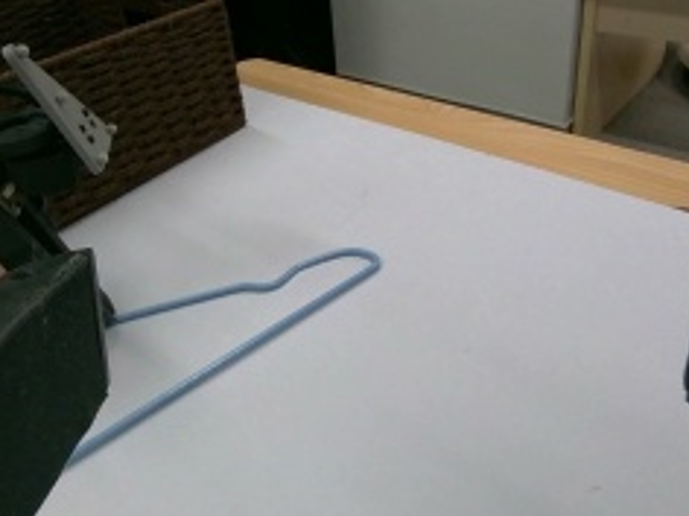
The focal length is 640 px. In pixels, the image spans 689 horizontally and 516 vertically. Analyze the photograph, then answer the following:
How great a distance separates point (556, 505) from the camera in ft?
0.884

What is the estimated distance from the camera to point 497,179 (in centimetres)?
47.0

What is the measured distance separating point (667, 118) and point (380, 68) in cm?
78.3

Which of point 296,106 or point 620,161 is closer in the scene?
point 620,161

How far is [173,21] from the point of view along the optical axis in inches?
19.25

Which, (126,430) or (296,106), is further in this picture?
(296,106)

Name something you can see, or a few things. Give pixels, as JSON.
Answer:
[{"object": "hanger", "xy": [232, 307]}]

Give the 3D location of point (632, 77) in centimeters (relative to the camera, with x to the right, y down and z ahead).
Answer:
(78.4, -49.4, 171.4)

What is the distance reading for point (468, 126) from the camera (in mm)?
571

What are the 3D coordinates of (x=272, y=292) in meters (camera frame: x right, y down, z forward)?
(-0.045, 0.022, 0.396)

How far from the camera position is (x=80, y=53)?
441 mm

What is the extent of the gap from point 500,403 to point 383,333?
7.6 centimetres

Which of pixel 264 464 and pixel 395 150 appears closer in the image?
pixel 264 464

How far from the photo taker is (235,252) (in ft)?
1.428

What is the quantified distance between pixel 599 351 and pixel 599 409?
38mm

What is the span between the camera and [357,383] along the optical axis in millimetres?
333

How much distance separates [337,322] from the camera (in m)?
0.370

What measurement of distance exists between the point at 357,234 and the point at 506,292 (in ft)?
0.369
